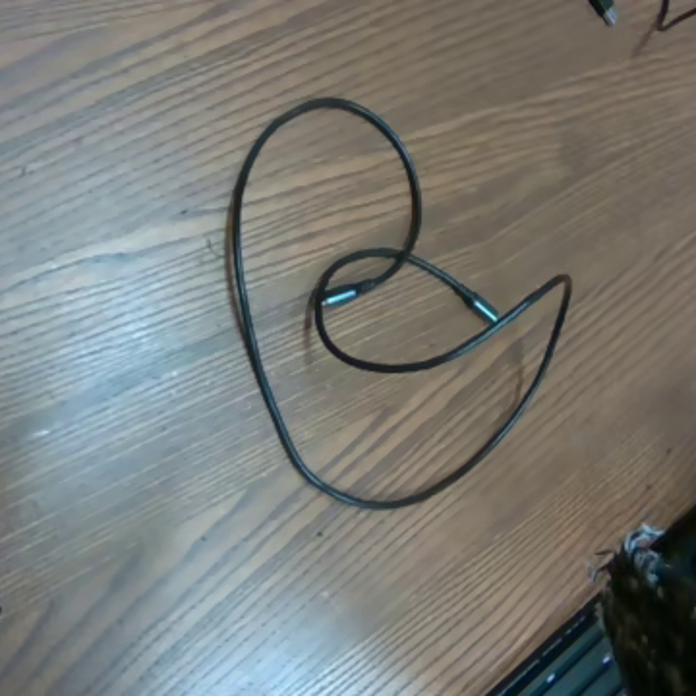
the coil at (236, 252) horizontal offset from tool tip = Left 0.044 m.
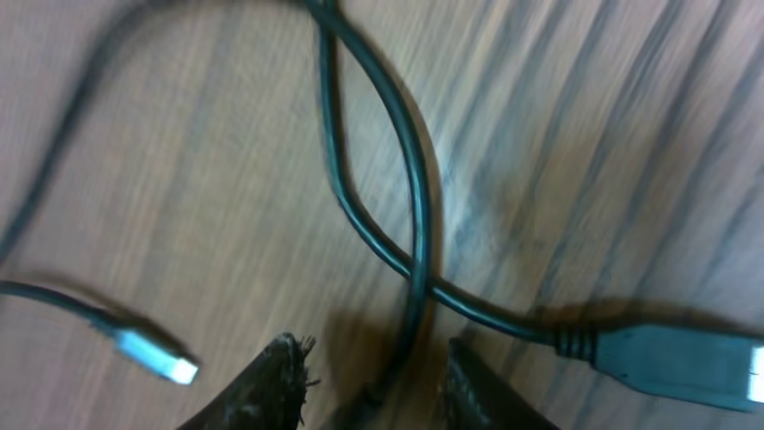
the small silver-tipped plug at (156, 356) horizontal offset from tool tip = Left 0.077 m.
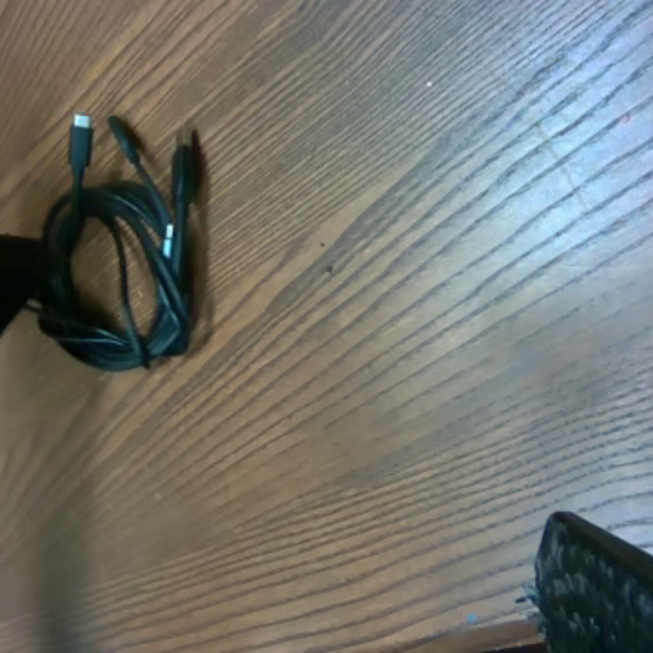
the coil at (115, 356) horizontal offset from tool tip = Left 0.086 m.
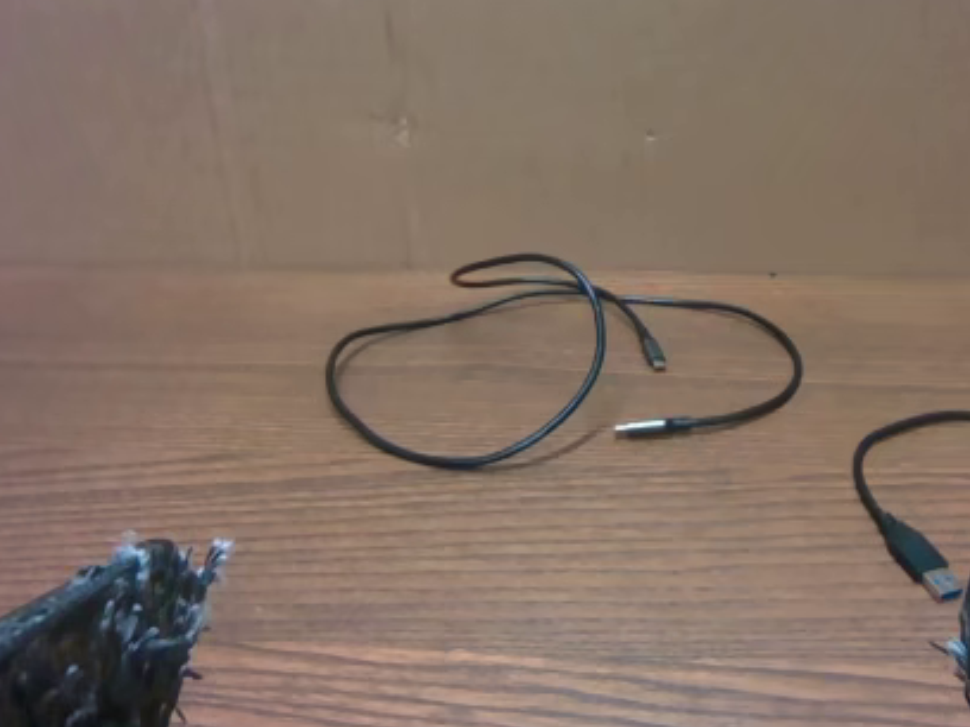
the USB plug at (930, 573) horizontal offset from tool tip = Right 0.146 m.
